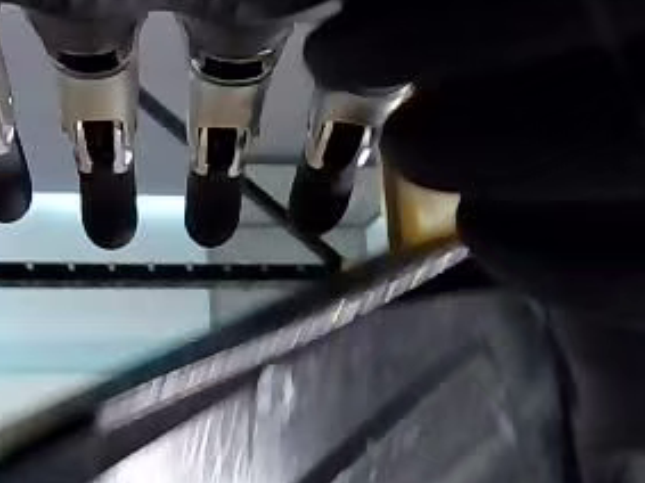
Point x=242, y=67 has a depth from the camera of 13.7 cm.
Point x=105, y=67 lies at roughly 12.7 cm from the camera.
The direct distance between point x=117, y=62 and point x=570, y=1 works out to 8.4 cm.
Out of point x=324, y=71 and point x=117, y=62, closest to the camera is point x=324, y=71.
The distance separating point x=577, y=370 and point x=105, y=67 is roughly 9.8 cm.
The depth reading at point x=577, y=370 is 11.8 cm.
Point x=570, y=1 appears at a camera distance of 7.5 cm.
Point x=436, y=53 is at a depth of 8.4 cm.
